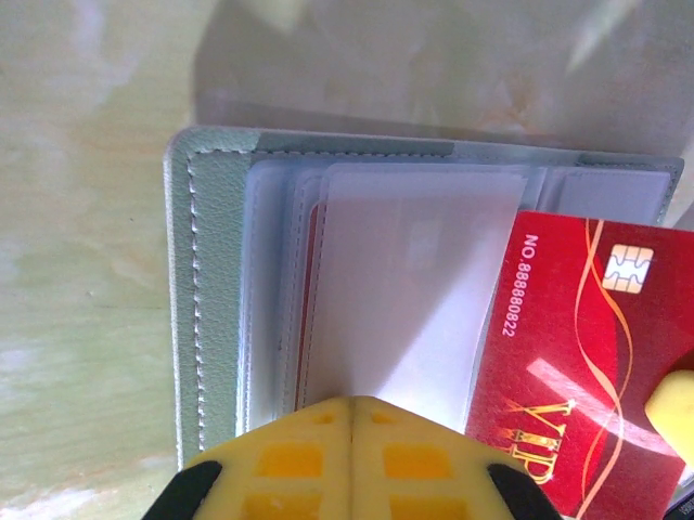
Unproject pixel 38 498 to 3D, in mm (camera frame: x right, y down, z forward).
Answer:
(-56, 43, 76)

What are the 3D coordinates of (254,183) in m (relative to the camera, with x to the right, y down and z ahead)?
(-0.015, -0.012, 0.067)

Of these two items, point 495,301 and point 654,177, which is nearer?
point 495,301

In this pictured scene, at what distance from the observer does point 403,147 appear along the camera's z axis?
0.085 meters

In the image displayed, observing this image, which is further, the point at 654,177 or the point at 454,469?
the point at 654,177

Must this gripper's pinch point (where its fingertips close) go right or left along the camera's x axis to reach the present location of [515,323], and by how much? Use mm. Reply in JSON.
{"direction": "right", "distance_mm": 40}

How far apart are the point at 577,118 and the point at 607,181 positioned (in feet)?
0.063

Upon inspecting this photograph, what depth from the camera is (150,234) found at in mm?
70

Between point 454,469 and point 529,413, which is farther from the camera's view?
point 529,413

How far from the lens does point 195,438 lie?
8.4 centimetres

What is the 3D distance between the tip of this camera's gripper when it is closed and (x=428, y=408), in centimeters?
2.5

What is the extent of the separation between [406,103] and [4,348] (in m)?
0.081

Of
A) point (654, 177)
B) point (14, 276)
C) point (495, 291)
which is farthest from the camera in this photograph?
point (654, 177)

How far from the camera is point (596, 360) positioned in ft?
0.313

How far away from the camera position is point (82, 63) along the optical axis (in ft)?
0.188

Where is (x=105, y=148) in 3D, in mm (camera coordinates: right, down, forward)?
(-36, -16, 62)

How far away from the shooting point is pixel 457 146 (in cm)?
9.4

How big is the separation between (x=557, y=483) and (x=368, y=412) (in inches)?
2.39

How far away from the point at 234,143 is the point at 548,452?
0.339ft

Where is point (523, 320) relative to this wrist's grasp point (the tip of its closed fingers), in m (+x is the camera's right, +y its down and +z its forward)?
(0.041, -0.015, 0.007)

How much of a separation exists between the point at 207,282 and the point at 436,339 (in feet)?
0.180

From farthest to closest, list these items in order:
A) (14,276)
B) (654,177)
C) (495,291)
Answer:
(654,177)
(495,291)
(14,276)

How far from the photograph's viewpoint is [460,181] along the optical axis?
8.5 cm

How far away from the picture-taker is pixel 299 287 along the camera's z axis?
0.076m

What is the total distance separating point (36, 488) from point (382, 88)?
0.316 feet

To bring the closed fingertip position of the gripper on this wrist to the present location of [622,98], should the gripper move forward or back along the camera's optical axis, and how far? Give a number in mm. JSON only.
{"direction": "forward", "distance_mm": 25}

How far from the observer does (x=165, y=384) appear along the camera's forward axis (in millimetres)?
81
